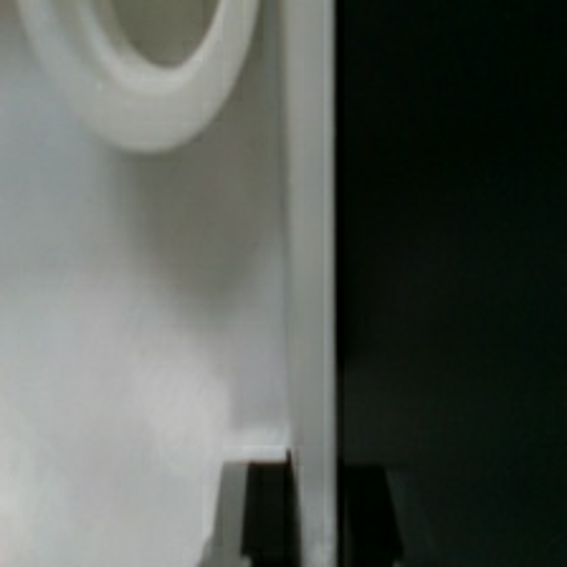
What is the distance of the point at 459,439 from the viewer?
122 mm

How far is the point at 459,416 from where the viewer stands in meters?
0.121

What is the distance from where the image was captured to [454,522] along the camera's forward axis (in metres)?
0.127
